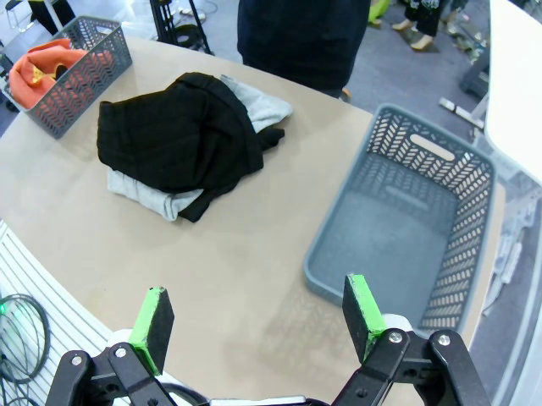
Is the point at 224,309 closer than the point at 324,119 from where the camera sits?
Yes

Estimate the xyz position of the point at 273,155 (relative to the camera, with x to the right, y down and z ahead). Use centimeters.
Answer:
(0.6, -9.9, 55.3)

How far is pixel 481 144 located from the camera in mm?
1489

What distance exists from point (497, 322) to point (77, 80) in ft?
6.292

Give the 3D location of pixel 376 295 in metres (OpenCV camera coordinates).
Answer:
(0.165, 0.134, 0.450)

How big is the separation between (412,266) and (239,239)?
0.949ft

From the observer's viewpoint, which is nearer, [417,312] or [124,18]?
[417,312]

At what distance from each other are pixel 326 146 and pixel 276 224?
7.05 inches

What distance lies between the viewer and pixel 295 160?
548 mm

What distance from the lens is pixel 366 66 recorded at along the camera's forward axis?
1861 millimetres

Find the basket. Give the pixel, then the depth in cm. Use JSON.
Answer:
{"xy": [406, 220], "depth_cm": 49.6}

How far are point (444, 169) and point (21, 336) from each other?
1019mm

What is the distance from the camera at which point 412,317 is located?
434mm

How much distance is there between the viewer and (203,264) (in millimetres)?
479

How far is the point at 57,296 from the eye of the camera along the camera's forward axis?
47.0 cm

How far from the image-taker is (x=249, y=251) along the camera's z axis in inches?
19.10

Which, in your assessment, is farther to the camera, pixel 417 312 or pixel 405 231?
pixel 405 231

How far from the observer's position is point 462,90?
1.797 metres
